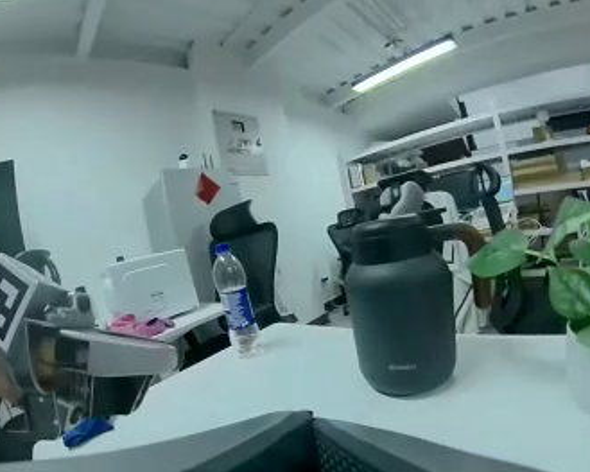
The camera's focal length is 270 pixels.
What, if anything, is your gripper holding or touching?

Nothing that can be seen

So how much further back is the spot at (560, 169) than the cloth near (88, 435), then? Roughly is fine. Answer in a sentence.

The distance from the camera to the spot at (560, 169) exceeds that to the cloth near (88, 435) by 1.7 m.

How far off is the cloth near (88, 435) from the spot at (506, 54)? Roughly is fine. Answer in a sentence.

The direct distance between the spot at (506, 54) and the cloth near (88, 435) works out to 4.2 m.

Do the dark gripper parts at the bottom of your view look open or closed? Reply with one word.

Closed

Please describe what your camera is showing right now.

A white table holds a dark jug with a handle, a clear plastic bottle with a blue cap and a leafy green plant, in a room with office chairs, shelves and another robotic-looking machine on the left.

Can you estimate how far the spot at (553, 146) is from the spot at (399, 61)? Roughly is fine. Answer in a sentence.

The real-world distance between the spot at (399, 61) and the spot at (553, 146) is approximately 1.8 m.

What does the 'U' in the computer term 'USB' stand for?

Universal

